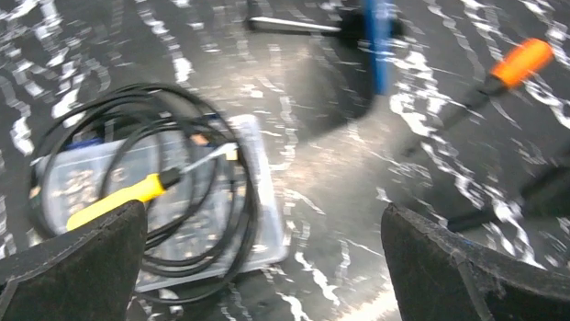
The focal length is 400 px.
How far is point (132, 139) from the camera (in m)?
0.34
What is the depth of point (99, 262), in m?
0.11
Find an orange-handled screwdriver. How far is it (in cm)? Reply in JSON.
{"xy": [529, 58], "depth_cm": 39.7}
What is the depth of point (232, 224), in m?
0.33
